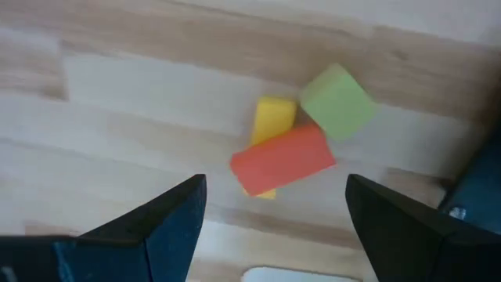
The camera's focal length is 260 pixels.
If this photo were placed immediately to the left of another photo, would the green cube at column 338, row 103 be closer to the join than to this photo's outer edge?
Yes.

Would a gripper entering from the right border of the photo reach the green cube at column 338, row 103 sooner than one entering from the left border?
Yes.

